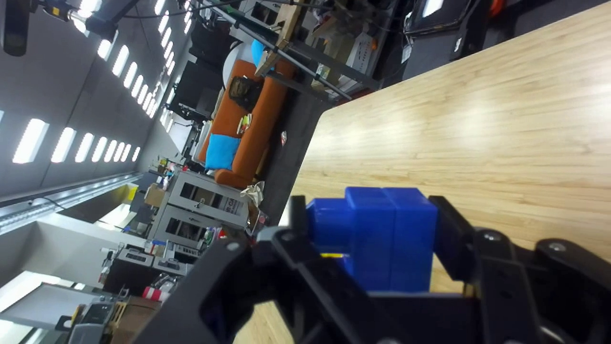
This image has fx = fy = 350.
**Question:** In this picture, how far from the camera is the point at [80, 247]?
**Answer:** 3.15 meters.

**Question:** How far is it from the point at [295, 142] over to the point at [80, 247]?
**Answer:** 2.16 meters.

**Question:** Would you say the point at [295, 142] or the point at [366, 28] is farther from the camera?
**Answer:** The point at [295, 142].

